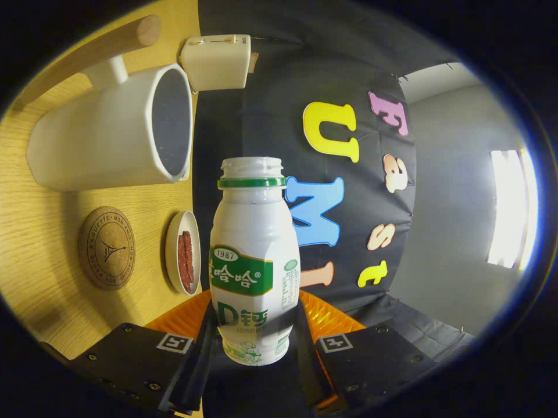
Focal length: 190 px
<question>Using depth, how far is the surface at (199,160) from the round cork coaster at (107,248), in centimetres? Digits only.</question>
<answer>67.0</answer>
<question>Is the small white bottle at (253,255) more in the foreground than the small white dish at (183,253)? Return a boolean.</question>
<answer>true</answer>
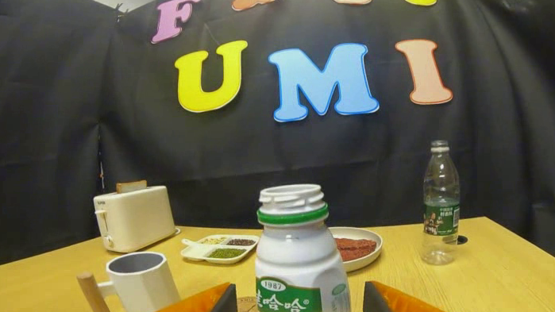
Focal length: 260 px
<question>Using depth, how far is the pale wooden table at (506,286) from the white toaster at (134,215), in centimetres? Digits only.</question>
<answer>79.3</answer>
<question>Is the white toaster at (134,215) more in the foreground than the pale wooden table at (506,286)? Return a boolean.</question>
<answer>false</answer>
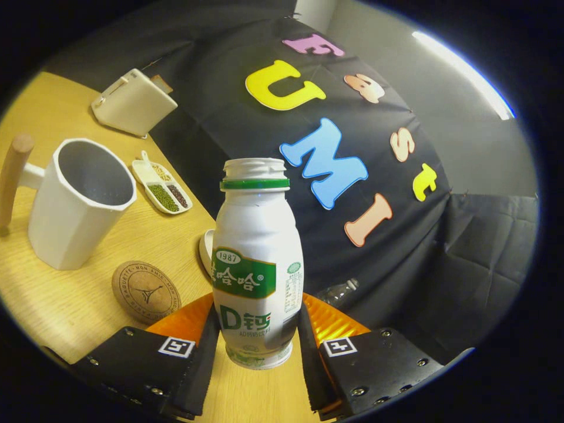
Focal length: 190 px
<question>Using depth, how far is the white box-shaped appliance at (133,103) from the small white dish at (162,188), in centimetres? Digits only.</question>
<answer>27.3</answer>
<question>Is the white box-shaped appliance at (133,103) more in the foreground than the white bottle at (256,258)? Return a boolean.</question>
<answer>false</answer>
